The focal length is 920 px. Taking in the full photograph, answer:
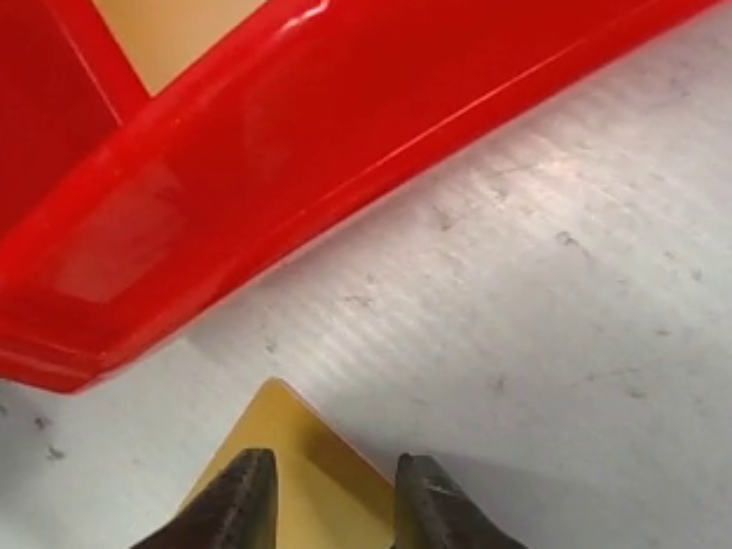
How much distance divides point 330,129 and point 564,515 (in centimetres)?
7.5

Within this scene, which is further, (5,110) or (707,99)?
(5,110)

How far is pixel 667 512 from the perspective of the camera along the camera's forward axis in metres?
0.130

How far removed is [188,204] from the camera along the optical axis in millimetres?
105

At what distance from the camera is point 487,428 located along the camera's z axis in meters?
0.140

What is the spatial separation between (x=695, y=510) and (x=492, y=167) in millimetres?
56

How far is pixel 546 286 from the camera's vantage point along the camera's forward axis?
0.425ft

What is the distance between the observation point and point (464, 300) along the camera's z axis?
0.446ft

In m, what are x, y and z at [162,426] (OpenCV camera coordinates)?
(-0.039, 0.029, 0.172)

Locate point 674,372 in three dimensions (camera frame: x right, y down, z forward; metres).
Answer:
(0.042, 0.013, 0.124)

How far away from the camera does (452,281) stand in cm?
13.6

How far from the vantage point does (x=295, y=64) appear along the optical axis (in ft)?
0.293

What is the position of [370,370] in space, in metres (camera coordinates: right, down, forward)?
(0.001, 0.015, 0.147)

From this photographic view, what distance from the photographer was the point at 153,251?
11.1 centimetres

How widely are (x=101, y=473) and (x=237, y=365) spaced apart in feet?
0.155

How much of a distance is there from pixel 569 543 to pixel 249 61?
0.089 m

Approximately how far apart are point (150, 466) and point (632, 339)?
0.098m

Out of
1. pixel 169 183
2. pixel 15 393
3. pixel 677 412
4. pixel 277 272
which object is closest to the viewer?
pixel 169 183

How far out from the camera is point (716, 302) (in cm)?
11.9

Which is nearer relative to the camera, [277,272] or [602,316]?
[602,316]

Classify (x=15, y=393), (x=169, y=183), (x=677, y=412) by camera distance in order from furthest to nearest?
(x=15, y=393) > (x=677, y=412) > (x=169, y=183)

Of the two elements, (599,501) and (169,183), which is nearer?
(169,183)
